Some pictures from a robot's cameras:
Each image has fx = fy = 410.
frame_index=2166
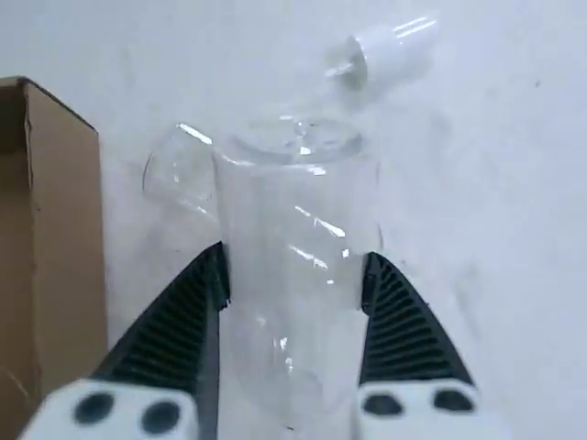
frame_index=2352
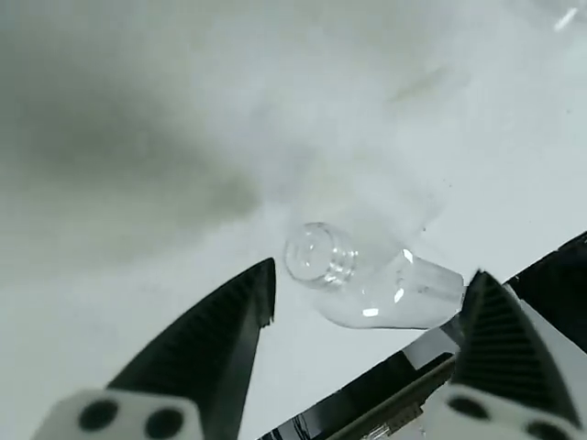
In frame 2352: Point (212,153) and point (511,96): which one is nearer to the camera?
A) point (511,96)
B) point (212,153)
B) point (212,153)
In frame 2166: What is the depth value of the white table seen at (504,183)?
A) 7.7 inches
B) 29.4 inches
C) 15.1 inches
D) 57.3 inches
A) 7.7 inches
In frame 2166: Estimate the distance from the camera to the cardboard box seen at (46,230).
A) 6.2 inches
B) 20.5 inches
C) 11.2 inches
A) 6.2 inches
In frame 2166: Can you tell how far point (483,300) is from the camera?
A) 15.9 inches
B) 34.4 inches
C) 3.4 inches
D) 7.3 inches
D) 7.3 inches
